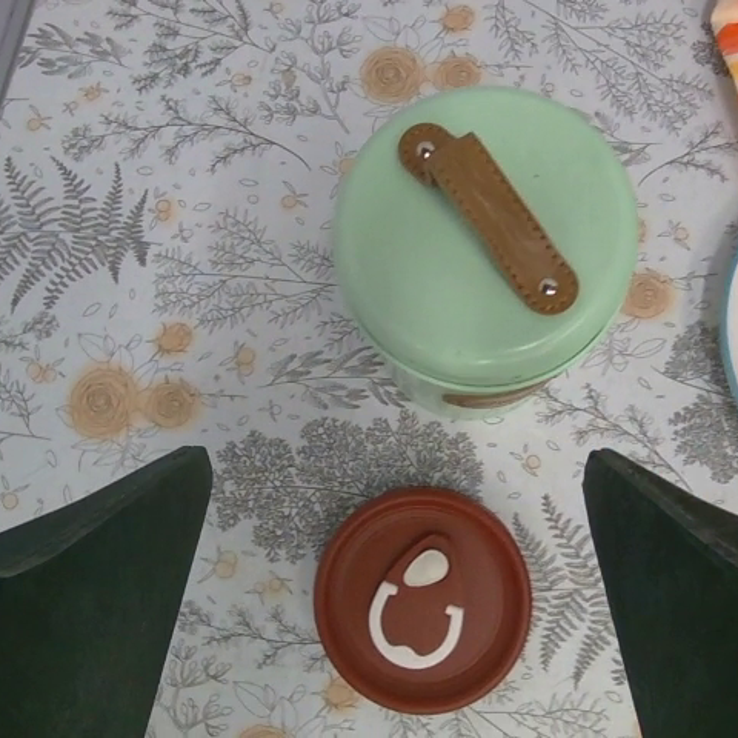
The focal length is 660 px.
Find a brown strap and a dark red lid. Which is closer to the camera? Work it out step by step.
Brown strap: at (451, 165), depth ≈ 20.9 cm
Dark red lid: at (420, 585), depth ≈ 33.9 cm
Depths: 20.9 < 33.9
Answer: brown strap
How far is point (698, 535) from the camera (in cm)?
9.4
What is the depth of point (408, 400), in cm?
37.6
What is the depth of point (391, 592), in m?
0.341
